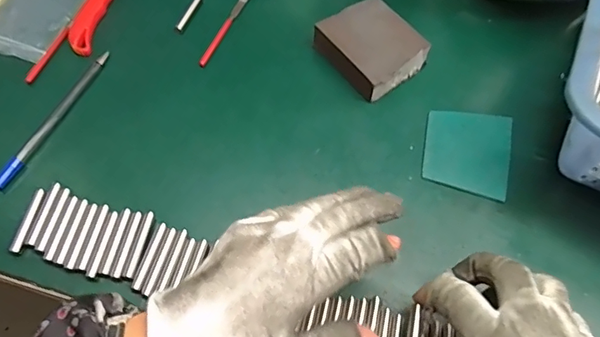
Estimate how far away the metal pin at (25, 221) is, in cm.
32.7
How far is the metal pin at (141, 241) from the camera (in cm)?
32.2
